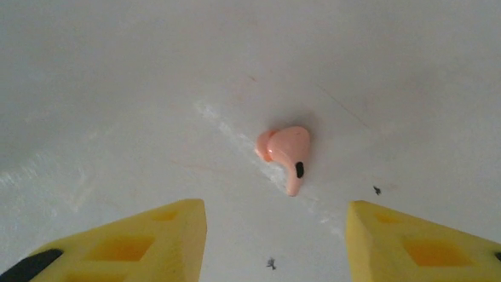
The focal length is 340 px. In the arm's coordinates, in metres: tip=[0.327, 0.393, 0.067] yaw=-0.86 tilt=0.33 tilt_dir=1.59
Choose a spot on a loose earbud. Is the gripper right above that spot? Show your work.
Loose earbud: at (285, 153)
Where the gripper would land: (302, 154)
Offset right in the picture ≈ -0.006 m
Offset up in the picture ≈ 0.000 m
Picture right, in the arm's axes = (cos(yaw), sin(yaw)) = (cos(-0.86), sin(-0.86)) = (0.652, -0.758)
Picture up, in the arm's axes = (-sin(yaw), cos(yaw)) = (0.758, 0.652)
Move = offset right × picture right + offset up × picture up = -0.006 × (0.652, -0.758) + 0.000 × (0.758, 0.652) = (-0.004, 0.005) m
Target = tip + move = (0.327, 0.393) + (-0.004, 0.005) = (0.323, 0.398) m
Distance to move = √((-0.004)² + 0.005²) = 0.006 m
Lined up (within 0.02 m)? 0.006 < 0.02, so yes
